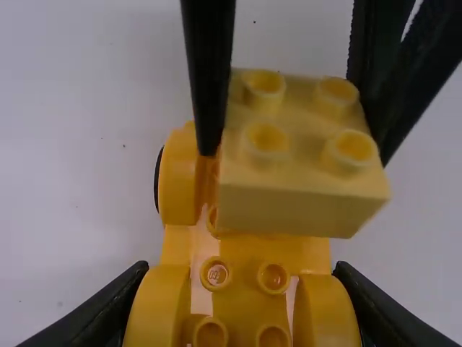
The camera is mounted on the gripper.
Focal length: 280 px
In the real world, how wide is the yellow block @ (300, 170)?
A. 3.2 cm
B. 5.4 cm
A
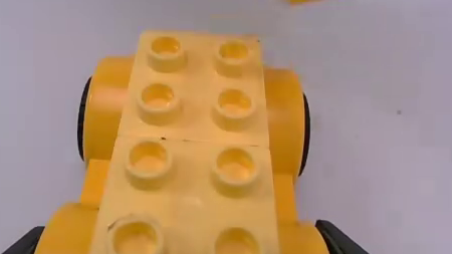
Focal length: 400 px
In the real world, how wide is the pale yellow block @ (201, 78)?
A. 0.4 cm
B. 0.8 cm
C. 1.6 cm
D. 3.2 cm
D
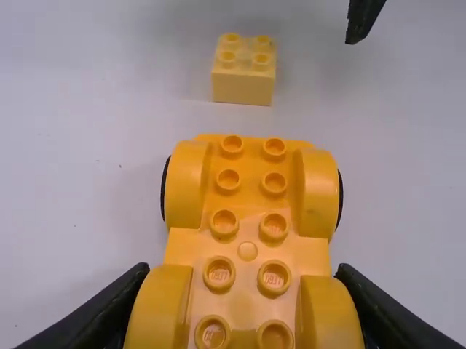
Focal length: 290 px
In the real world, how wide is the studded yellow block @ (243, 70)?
3.1 cm
